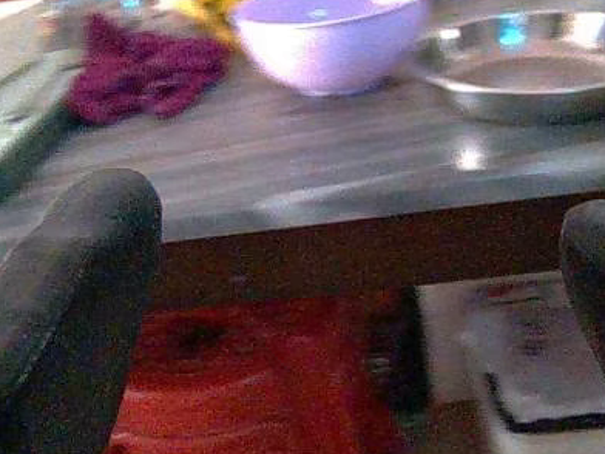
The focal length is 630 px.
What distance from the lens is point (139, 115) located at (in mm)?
429

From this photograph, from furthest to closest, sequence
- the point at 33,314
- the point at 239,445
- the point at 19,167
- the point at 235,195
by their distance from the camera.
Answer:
the point at 239,445 > the point at 19,167 > the point at 235,195 > the point at 33,314

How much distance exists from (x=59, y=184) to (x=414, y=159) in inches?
8.18

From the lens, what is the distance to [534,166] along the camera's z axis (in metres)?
0.29

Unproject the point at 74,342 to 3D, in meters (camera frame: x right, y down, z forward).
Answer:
(-0.025, 0.012, 0.069)

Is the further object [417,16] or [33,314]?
[417,16]

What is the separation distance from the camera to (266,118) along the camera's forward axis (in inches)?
15.35

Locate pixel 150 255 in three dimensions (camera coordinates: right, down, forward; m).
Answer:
(-0.023, 0.004, 0.096)

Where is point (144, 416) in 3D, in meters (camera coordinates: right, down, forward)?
(-0.137, 0.163, 0.558)

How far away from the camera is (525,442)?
73.3 cm

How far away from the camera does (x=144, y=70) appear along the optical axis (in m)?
0.42

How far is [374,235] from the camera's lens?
0.30 metres

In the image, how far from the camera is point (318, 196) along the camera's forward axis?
30.8 cm

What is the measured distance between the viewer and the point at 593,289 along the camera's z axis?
0.304ft

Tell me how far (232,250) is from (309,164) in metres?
0.07

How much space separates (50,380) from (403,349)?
3.052 ft

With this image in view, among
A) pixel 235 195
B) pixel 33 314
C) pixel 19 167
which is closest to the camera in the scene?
pixel 33 314

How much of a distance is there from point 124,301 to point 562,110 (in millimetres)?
273

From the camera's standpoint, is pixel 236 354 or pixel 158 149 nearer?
pixel 158 149

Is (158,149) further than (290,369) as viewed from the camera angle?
No

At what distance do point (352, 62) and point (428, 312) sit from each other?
60.7cm

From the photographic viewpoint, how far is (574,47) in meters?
0.37

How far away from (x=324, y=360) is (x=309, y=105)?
0.27 meters
